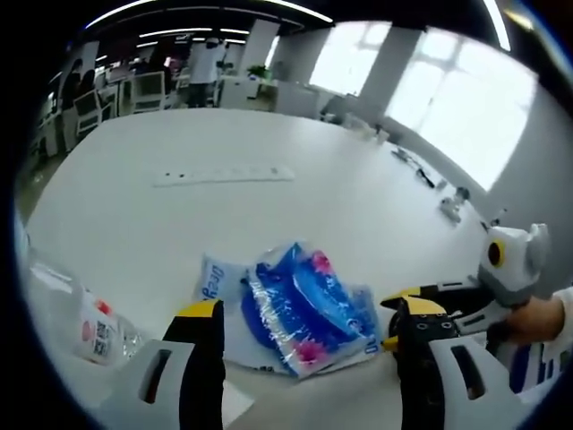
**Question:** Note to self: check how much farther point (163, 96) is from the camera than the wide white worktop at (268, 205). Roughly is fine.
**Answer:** 105 centimeters

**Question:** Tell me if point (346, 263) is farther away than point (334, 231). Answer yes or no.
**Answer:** no

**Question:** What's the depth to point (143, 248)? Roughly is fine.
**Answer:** 18 centimeters

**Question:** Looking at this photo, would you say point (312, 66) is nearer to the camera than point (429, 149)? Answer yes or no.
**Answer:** no

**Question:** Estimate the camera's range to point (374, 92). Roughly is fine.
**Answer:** 222 centimeters

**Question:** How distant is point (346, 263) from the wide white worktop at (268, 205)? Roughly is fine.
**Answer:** 16 centimeters

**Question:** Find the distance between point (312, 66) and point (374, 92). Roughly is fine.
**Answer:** 205 centimeters

